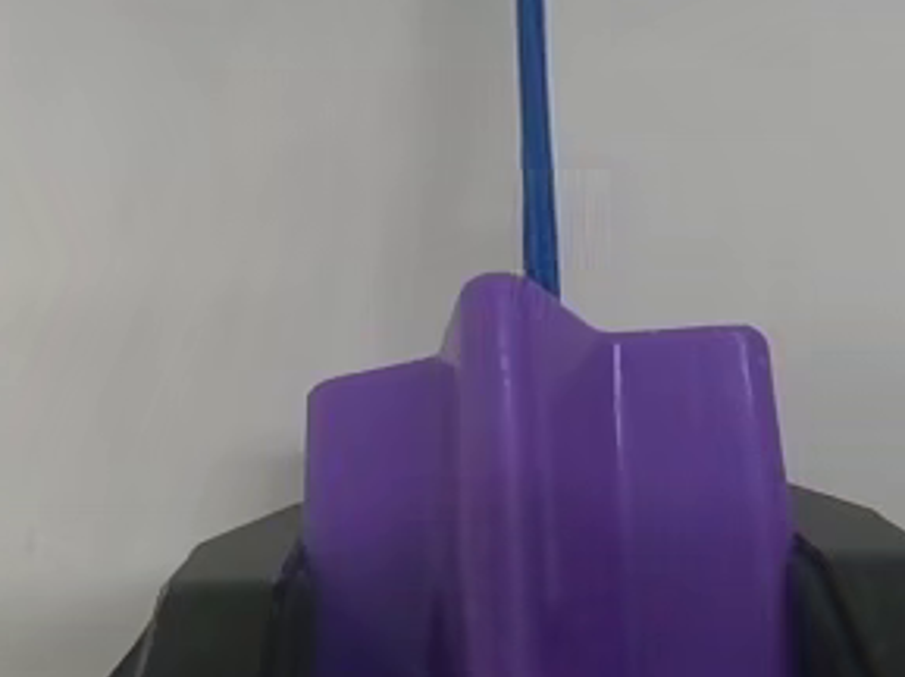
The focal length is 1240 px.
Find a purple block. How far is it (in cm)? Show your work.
Location: (546, 506)
Edge pixels: (305, 535), (790, 535)
Apparent span = 790 - 305 = 485 px
Physical span ~ 3.2 cm
Depth = focal length * physical span / apparent span = 1240 * 3.2 / 485 = 8.2 cm
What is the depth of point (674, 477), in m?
0.079
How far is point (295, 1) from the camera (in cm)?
12.7
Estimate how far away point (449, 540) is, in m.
0.078
